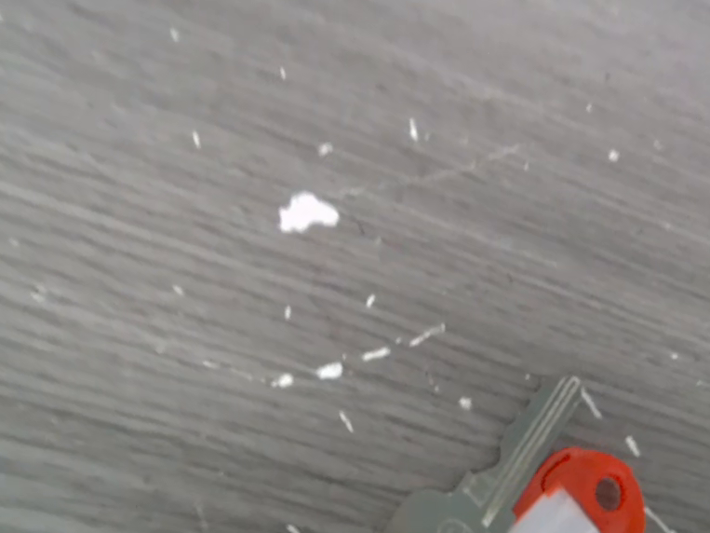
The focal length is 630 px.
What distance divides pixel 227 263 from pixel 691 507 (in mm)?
100

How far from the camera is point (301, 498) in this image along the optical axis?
0.107 metres

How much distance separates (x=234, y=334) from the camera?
113mm

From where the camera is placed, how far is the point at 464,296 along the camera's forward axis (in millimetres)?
119

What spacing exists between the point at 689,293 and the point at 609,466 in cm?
4.0

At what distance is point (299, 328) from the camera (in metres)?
0.114

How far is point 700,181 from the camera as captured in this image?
5.18 inches

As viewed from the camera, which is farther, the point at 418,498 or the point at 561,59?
the point at 561,59

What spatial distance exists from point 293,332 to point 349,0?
0.064m

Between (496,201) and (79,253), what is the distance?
7.6 cm

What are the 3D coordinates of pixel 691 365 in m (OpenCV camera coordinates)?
(0.071, 0.019, 0.121)

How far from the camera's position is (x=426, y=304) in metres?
0.118

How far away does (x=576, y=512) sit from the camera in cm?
10.9

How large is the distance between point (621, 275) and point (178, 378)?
88 mm

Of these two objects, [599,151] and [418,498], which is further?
[599,151]

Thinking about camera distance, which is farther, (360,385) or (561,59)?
(561,59)

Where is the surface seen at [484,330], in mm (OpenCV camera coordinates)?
(25, 12, 118)

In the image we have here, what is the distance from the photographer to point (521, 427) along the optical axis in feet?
0.372

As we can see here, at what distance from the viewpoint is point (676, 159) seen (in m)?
0.132

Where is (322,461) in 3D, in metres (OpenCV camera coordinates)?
(-0.005, 0.032, 0.109)

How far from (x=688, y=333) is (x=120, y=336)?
0.360ft
